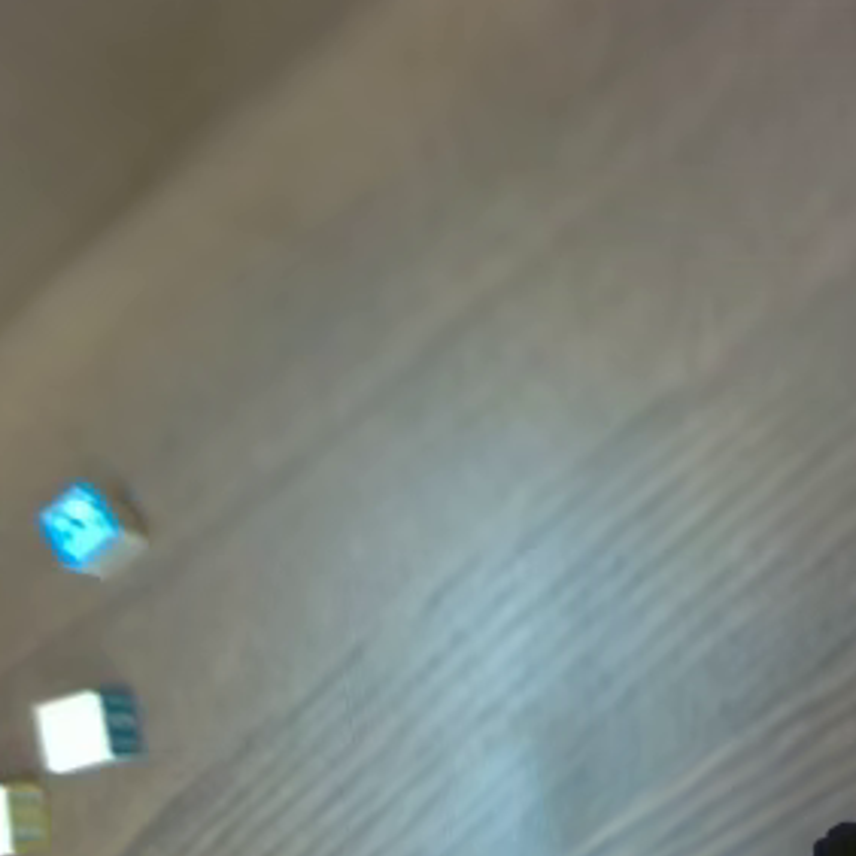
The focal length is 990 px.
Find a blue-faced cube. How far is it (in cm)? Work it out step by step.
Pixel: (89, 526)
Edges: (61, 495), (119, 565)
Apparent size = √((119 − 61)² + (565 − 495)²) = 91 px
True size ≈ 4.3 cm
Depth = focal length × true size / apparent size = 990 × 4.3 / 91 = 46.8 cm
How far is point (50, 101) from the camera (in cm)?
41.4
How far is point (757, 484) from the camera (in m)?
0.40
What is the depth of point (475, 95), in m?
0.47
